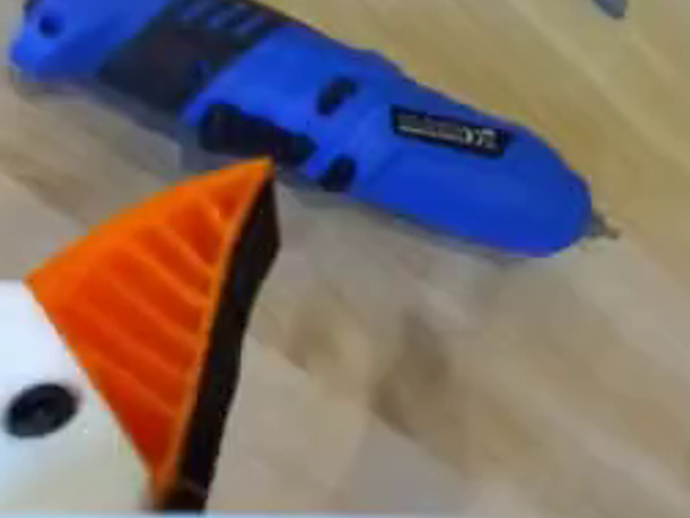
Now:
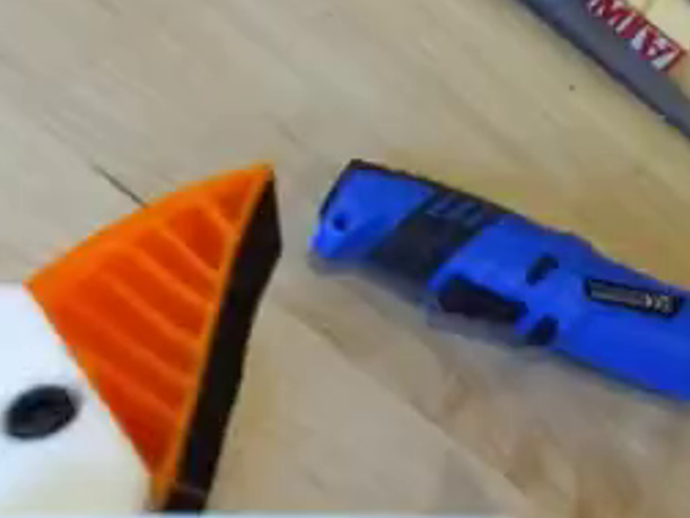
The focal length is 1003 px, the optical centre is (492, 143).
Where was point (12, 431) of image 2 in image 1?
on the gripper
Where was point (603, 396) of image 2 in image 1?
[409, 248]
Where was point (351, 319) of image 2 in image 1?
[74, 159]
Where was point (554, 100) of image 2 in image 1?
out of view
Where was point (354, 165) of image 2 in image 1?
out of view
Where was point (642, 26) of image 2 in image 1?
out of view
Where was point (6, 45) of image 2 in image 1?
out of view
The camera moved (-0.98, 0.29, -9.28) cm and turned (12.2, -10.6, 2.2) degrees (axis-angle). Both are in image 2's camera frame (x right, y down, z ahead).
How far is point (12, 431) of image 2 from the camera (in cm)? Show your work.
In image 1: it moves with the camera, so can't triangulate
Estimated depth ≈ 12.0 cm
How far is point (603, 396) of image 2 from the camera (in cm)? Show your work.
In image 1: (409, 248)
Lens distortion: small
Without the rotation = (409, 248) rotated by (-12.2, 10.6, -2.2) degrees = (605, 473)
Shift in y = 473 - 396 = 77 px
Pixels from centre = 473 - 143 = 330 px
Depth = (focal length × move down - pixels from centre × move ahead) / shift = (1003 × 0.29 - 330 × (-9.28)) / 77 = (290.87 - (-3062.4)) / 77 = 3353.27 / 77 = 43.5 cm
